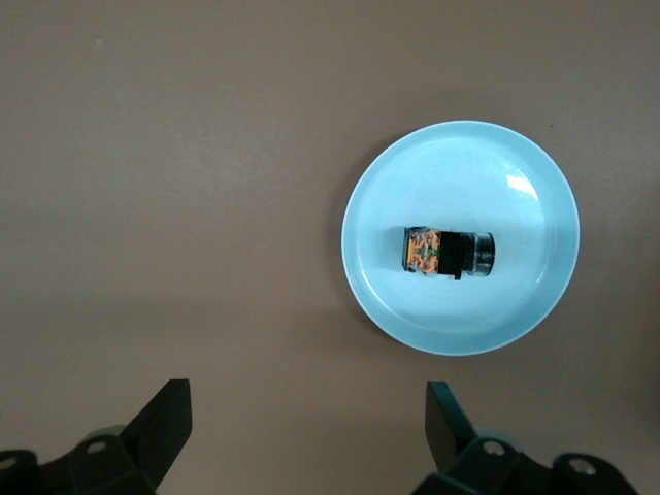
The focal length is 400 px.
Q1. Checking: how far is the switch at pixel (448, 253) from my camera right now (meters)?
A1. 0.301 m

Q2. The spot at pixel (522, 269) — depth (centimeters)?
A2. 33.0 cm

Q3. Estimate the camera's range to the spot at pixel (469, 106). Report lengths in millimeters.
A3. 319 mm

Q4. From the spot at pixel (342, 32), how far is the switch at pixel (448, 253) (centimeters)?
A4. 19.2 cm

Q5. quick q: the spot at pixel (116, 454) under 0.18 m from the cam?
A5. Yes

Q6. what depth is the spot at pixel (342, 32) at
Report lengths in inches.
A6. 12.3 in

